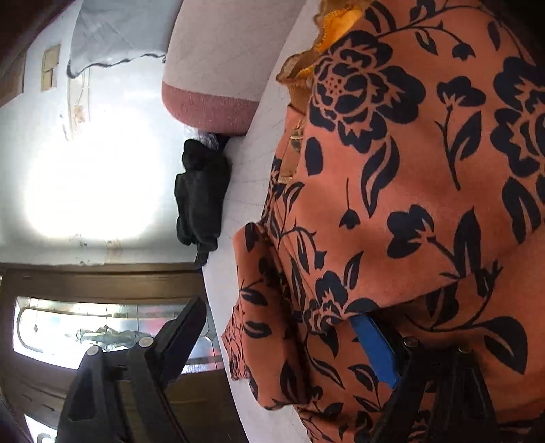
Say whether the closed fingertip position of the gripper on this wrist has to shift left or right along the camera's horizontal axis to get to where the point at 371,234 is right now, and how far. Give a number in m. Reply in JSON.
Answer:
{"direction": "right", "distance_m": 0.042}

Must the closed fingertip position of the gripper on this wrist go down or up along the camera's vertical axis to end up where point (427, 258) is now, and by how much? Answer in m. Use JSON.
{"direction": "up", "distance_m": 0.029}

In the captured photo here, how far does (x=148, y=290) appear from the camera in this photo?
3.073 feet

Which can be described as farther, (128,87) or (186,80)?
(128,87)

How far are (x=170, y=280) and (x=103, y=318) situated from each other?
449 millimetres

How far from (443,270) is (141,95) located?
769 millimetres

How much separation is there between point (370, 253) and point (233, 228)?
29.5 cm

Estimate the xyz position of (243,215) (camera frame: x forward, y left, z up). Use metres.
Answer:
(0.327, 0.049, 0.036)

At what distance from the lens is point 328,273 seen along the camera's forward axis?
10.9 cm

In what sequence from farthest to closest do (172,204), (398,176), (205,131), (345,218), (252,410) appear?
(172,204), (205,131), (252,410), (345,218), (398,176)

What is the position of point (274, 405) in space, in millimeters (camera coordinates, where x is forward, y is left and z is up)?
(120, 0, -124)

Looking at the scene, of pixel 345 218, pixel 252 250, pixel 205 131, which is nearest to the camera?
pixel 345 218

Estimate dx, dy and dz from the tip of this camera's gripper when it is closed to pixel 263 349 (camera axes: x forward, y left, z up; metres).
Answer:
(0.015, 0.009, -0.048)

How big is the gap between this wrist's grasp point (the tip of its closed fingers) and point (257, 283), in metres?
0.046

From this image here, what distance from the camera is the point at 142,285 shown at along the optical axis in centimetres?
93.7

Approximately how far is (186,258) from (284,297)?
1.077 meters

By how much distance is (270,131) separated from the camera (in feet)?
0.798

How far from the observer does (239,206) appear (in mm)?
340

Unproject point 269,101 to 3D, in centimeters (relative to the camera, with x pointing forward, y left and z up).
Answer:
(25.1, 0.6, 19.3)

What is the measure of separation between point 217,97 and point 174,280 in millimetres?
968

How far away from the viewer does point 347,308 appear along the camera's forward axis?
95 millimetres

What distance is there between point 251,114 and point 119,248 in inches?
43.60

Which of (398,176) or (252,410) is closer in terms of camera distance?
(398,176)

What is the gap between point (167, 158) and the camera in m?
0.676

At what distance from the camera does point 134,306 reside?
2.811 feet

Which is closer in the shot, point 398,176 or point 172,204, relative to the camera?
point 398,176

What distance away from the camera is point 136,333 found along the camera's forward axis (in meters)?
0.787
